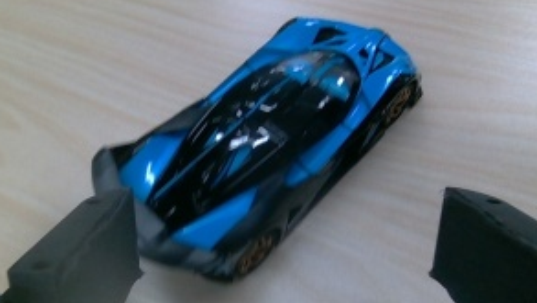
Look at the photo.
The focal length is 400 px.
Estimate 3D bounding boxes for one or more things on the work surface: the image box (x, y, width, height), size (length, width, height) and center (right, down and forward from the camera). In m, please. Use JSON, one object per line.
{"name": "blue toy car", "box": [93, 18, 329, 263], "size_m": [0.130, 0.068, 0.037], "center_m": [-0.001, -0.007, 0.166]}

